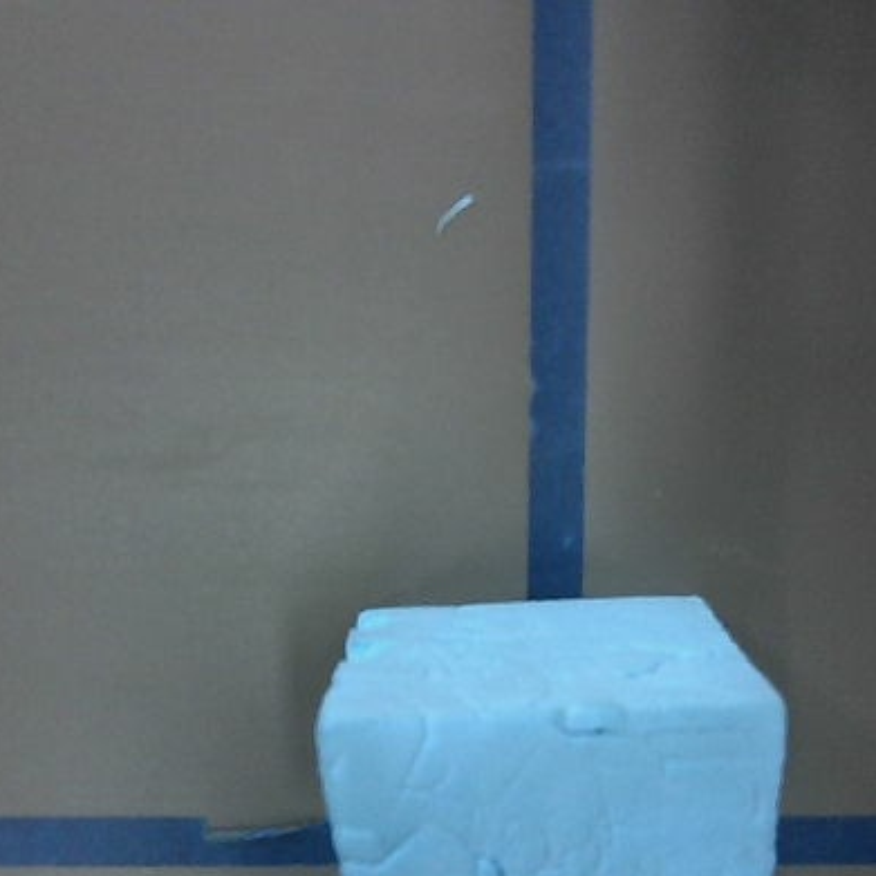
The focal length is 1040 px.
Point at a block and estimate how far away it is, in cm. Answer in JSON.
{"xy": [554, 771], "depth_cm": 13.0}
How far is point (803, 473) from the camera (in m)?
0.18
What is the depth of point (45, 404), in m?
0.18
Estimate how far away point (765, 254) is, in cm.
17.7
